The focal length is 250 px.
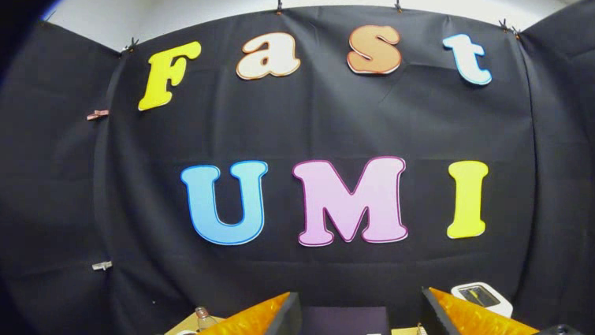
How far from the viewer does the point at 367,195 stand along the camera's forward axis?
0.668 meters

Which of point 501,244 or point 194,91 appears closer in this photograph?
point 501,244

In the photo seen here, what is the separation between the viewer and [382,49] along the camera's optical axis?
0.696 metres

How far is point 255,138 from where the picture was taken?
0.739 m

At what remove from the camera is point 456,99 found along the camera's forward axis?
650 mm

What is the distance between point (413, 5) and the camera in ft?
2.321

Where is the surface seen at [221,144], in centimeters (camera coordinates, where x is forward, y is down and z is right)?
(75.5, -8.1, -23.8)

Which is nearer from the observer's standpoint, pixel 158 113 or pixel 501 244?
pixel 501 244

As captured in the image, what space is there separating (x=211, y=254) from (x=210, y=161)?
33.3 cm

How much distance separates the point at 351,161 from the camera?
684 mm

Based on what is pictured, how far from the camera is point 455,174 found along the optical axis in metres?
0.634

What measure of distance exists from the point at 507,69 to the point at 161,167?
1.292 meters

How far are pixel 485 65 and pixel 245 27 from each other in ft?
2.885

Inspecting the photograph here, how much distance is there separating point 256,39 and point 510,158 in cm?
97.8

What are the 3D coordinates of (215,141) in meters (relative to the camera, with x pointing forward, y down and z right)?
(0.757, -0.093, -0.258)

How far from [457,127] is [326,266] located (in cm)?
61.9

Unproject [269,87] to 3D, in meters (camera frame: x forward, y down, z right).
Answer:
(0.747, -0.281, -0.096)

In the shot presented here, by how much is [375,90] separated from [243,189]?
508mm

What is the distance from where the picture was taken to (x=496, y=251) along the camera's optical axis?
588mm

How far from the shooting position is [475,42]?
65.1 cm
